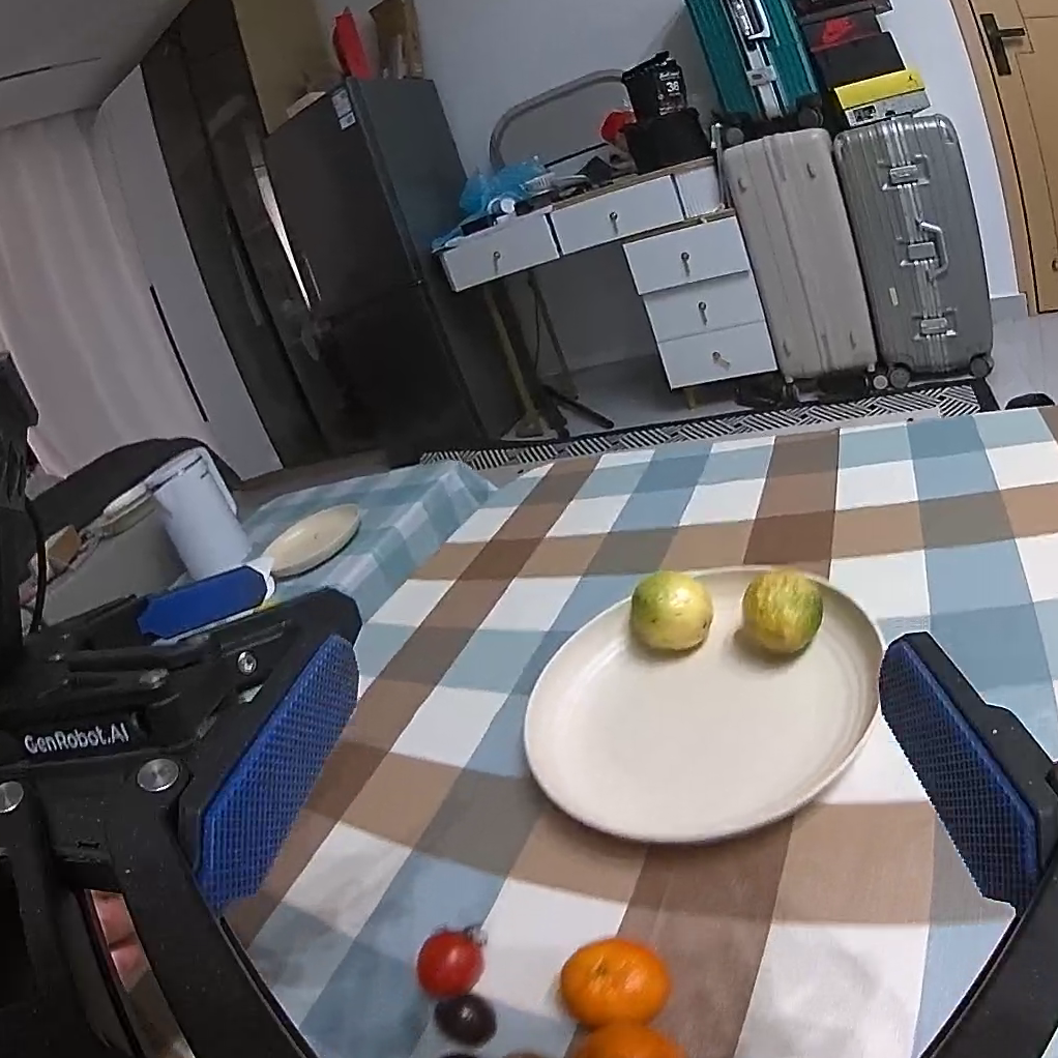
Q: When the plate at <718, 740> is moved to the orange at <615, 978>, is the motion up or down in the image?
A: down
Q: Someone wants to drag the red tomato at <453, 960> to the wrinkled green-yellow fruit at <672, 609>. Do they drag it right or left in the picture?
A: right
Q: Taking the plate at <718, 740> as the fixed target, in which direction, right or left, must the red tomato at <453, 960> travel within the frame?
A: right
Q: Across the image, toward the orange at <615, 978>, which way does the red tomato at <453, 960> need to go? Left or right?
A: right
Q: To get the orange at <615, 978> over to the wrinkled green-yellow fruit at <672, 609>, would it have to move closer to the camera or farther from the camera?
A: farther
